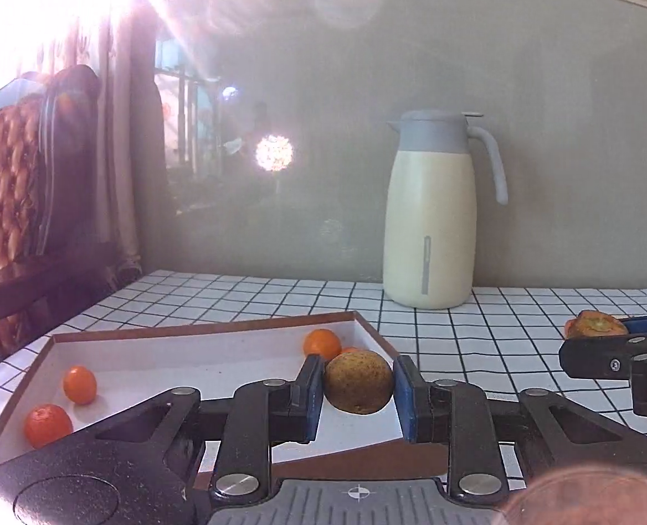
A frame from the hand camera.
Distance, the white floor at pixel (210, 302) to the spot at pixel (10, 196)?
Just about 43.8 cm.
Would the white floor at pixel (210, 302) be farther from the viewpoint than the spot at pixel (58, 388)? Answer yes or no.
yes
What distance separates the spot at pixel (98, 258) from the spot at pixel (58, 388)?
It comes to 38.5 cm.
How far does the spot at pixel (98, 258) lie from the point of view of this shot?
About 66.9 cm.
What's the z-distance of the spot at pixel (45, 412) from the camera?
It's roughly 25.1 cm from the lens.
What's the distance to the spot at pixel (400, 110) from the camera position?
Approximately 63.8 cm.
Compute the depth of the spot at pixel (68, 187) in camera coordinates.
Roughly 63.5 cm from the viewpoint.
I need to know if the spot at pixel (10, 196) is closer than 34 cm to the camera. Answer yes or no.
no
